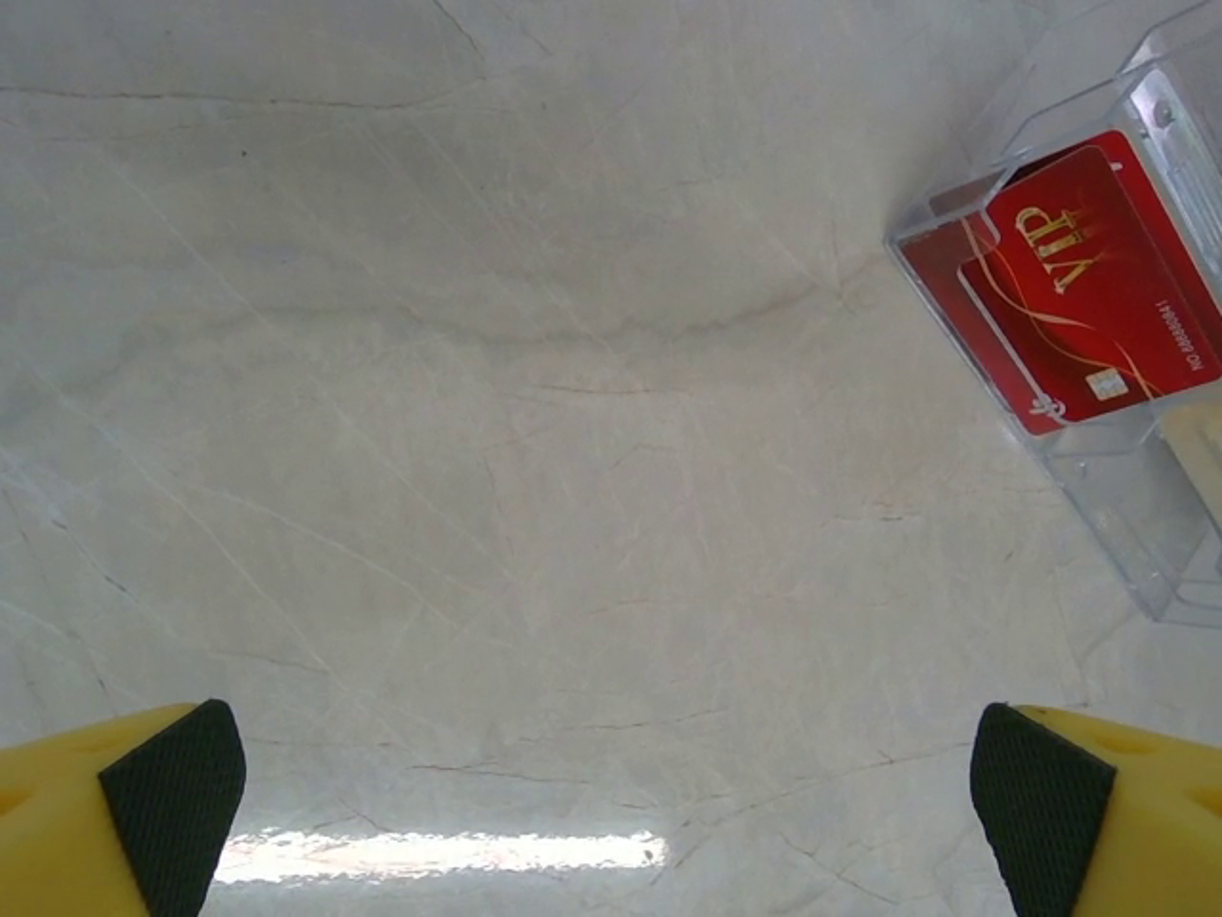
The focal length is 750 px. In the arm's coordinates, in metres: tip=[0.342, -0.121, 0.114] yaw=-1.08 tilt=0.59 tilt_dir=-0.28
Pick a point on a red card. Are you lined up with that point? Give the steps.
Red card: pixel (1079, 287)
Where the gripper would land: (432, 593)
Gap right in the image: about 0.177 m
Gap up in the image: about 0.079 m
Image right, in the arm's axes = (cos(yaw), sin(yaw)) = (cos(-1.08), sin(-1.08)) = (0.471, -0.882)
Image up, in the arm's axes = (-sin(yaw), cos(yaw)) = (0.882, 0.471)
Move = gap right * image right + gap up * image up = 0.177 * (0.471, -0.882) + 0.079 * (0.882, 0.471) = (0.153, -0.119) m
Target = tip + move = (0.342, -0.121) + (0.153, -0.119) = (0.495, -0.240) m
Distance to move = sqrt(0.153^2 + (-0.119)^2) = 0.194 m
Lined up (within 0.02 m)? 0.194 >= 0.02, so no
